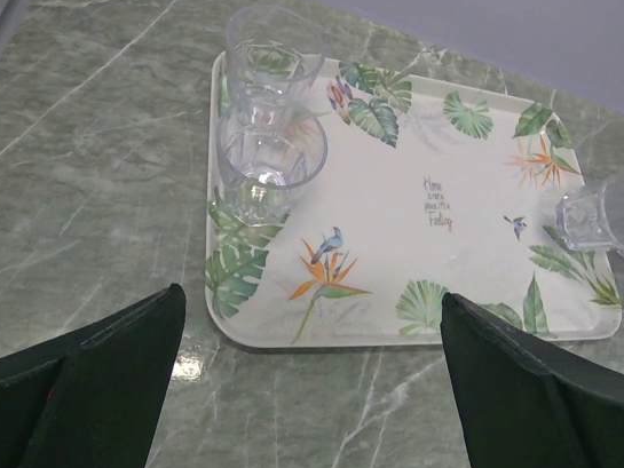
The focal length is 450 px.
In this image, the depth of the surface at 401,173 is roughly 18.6 in.
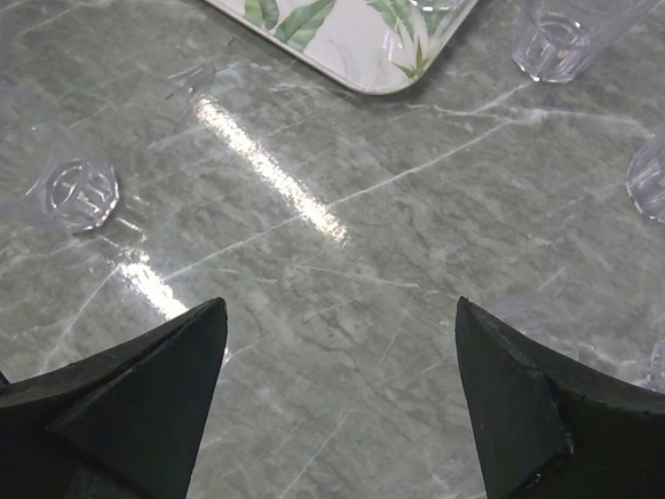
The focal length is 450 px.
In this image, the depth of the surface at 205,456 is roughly 12.7 in.
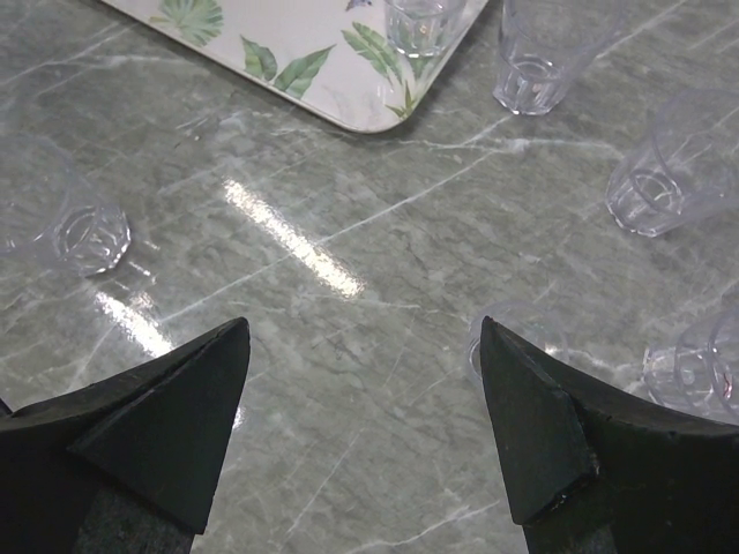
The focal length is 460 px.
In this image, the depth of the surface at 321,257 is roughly 14.6 in.
